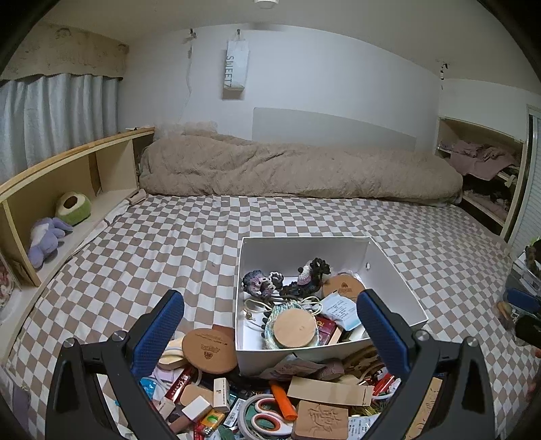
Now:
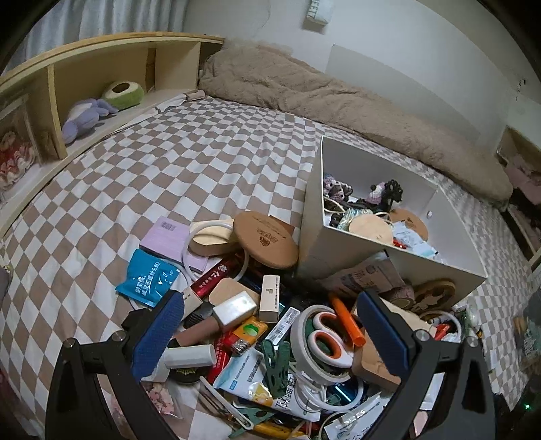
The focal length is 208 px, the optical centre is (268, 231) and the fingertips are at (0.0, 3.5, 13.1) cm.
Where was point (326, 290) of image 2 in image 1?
[266, 379]
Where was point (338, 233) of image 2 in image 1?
[250, 352]
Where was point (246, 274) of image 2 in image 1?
[203, 378]
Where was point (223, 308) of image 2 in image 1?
[189, 408]
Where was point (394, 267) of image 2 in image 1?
[306, 361]
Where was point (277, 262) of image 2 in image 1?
[220, 370]
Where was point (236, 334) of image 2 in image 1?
[203, 423]
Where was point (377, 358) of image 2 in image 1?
[312, 424]
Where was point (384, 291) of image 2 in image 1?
[311, 373]
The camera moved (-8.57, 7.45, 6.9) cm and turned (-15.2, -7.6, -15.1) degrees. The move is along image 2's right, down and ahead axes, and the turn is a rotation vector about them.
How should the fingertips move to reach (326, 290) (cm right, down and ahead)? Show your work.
Match in image 1: (266, 379)
Lens distortion: too large to triangulate
Depth ≈ 23.7 cm
Right of the camera ≈ 7.0 cm
Down from the camera ≈ 7.0 cm
From the fingertips = (right, down, depth) - fingertips = (7.0, 7.0, 23.7) - (0.0, 3.5, 13.1) = (7.0, 3.5, 10.6) cm
Between the fingers? no
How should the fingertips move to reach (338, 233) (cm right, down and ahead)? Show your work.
Match in image 1: (250, 352)
Lens distortion: too large to triangulate
Depth ≈ 18.5 cm
Right of the camera ≈ 6.5 cm
Down from the camera ≈ 0.2 cm
From the fingertips = (right, down, depth) - fingertips = (6.5, 0.2, 18.5) - (0.0, 3.5, 13.1) = (6.5, -3.3, 5.4) cm
Between the fingers? no
